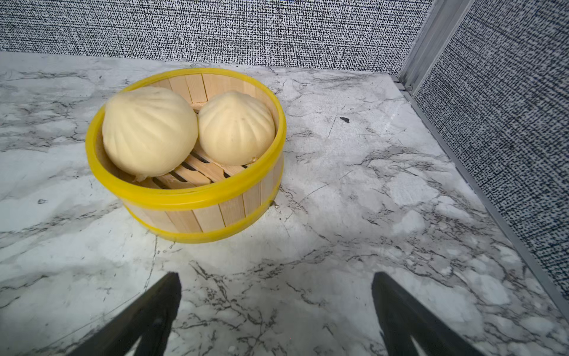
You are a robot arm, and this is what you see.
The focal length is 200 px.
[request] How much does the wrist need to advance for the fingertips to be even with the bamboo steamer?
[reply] about 49 mm
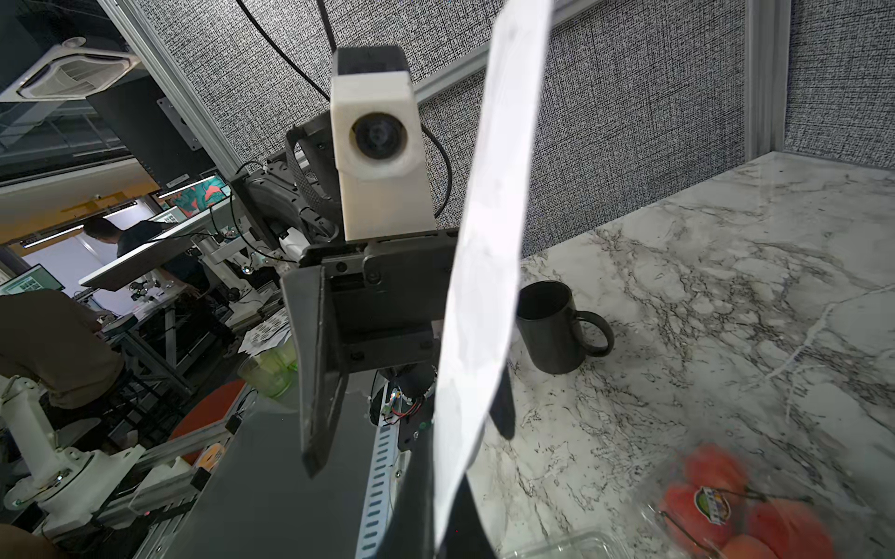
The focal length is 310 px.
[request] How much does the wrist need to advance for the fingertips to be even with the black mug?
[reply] about 281 mm
